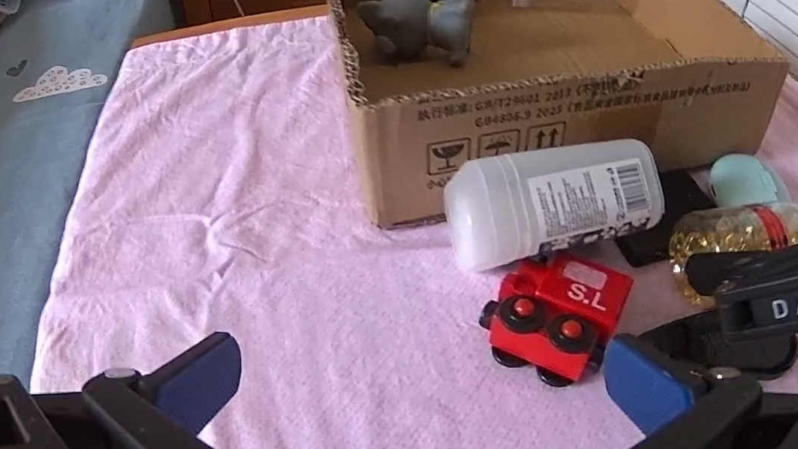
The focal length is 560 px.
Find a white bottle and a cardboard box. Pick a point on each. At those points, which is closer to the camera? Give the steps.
White bottle: pixel (519, 204), depth: about 21.1 cm
Cardboard box: pixel (698, 102), depth: about 26.6 cm
Comparison: 21.1 < 26.6
Closer to the camera: white bottle
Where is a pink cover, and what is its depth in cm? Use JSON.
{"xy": [218, 211], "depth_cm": 28.5}
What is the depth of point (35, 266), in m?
0.359
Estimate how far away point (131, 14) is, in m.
0.677
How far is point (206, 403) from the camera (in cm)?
11.4
